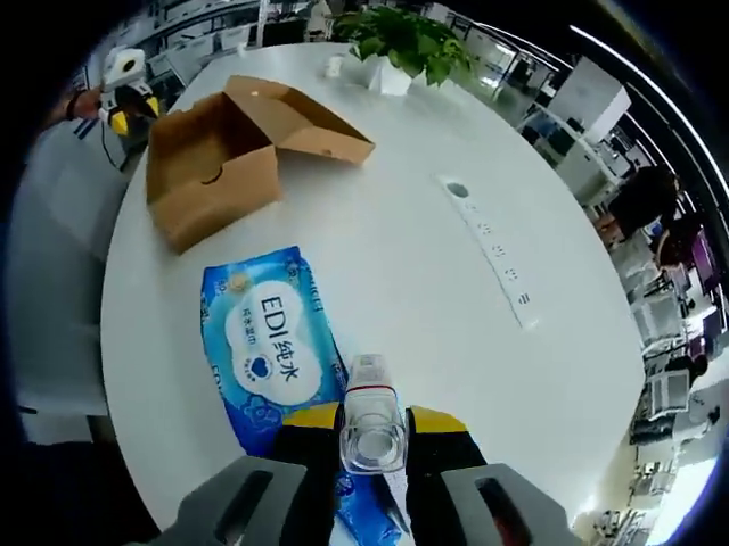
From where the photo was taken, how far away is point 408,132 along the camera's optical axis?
1.390 feet

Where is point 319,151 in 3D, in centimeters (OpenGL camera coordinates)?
(-6.6, 17.3, -25.2)

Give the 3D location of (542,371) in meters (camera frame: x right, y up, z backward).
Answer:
(0.245, -0.114, -0.274)

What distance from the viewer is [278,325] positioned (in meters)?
0.19

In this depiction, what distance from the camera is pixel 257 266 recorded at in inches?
7.95

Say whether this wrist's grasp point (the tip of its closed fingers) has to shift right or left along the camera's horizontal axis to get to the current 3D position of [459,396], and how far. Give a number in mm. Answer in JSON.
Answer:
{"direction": "right", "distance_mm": 83}

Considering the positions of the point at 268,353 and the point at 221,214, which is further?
the point at 221,214

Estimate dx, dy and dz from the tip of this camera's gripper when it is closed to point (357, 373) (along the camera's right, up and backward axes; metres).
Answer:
(-0.022, 0.006, -0.013)

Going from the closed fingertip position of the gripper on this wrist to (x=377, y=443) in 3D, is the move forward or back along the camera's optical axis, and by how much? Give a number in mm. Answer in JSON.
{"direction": "back", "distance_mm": 47}

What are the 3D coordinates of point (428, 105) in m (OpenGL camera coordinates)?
(0.160, 0.552, -0.534)

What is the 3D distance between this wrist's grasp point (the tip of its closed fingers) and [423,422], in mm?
42

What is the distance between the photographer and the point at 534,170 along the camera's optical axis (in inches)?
20.93

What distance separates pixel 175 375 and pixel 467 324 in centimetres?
33.6

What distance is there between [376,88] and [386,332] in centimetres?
67.2

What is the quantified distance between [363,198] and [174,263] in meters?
0.27

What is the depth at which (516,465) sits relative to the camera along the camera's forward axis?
0.701 ft

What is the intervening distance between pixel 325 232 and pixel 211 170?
0.23 metres

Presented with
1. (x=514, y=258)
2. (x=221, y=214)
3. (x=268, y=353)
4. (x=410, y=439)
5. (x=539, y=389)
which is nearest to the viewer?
(x=410, y=439)

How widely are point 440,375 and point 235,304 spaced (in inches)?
8.50

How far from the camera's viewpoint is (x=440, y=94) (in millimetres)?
618

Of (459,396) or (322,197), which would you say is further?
(322,197)

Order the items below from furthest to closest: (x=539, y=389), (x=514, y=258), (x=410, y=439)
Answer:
(x=514, y=258) → (x=539, y=389) → (x=410, y=439)

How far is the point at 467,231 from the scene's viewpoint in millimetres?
335

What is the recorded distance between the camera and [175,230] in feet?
0.63

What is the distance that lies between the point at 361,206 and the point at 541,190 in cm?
51.9

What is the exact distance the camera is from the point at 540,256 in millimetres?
364

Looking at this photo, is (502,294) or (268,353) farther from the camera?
(502,294)
